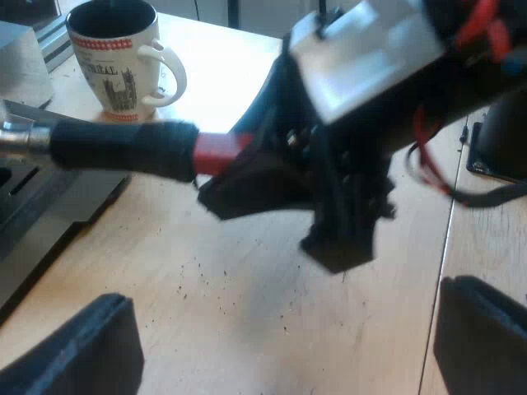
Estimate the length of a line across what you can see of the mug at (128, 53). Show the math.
Actual span: about 7.9 cm
Edge pixels: (84, 76), (158, 38)
Span in pixels = sqrt((158 - 84)^2 + (76 - 38)^2) = 83 px
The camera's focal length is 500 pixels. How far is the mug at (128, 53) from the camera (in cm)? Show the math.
Distance from the camera = focal length * actual span / span in pixels = 500 * 7.9 / 83 = 47.6 cm
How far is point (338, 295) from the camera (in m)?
0.38
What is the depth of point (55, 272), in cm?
38.2
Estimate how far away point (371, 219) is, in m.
0.18
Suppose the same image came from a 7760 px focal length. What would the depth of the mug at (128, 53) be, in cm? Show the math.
Distance from the camera = focal length * actual span / span in pixels = 7760 * 7.9 / 83 = 738.6 cm
